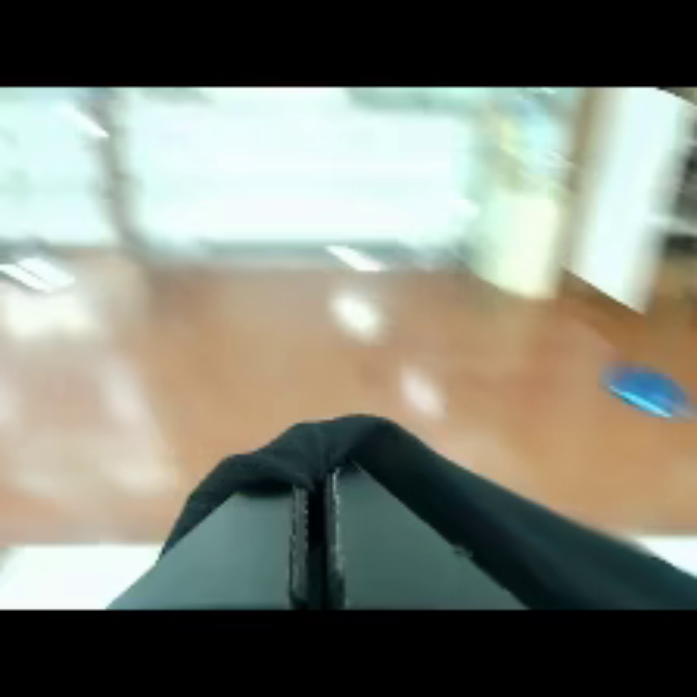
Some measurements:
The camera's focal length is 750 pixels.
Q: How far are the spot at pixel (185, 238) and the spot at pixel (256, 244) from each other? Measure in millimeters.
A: approx. 140 mm
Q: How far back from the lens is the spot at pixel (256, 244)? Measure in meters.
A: approx. 1.454 m
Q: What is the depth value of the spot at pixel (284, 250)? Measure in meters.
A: approx. 1.458 m
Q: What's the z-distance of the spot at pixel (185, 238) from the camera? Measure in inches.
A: approx. 57.3 in
